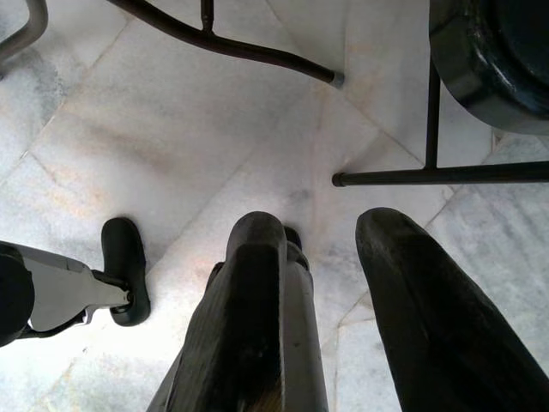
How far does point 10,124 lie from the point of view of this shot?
0.628 m
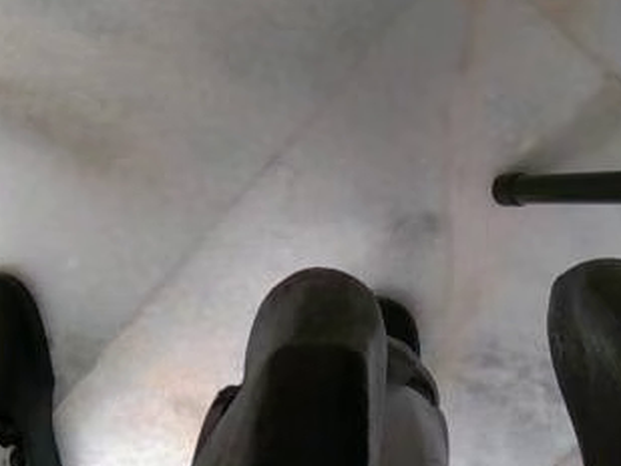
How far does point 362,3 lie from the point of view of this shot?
0.606 m
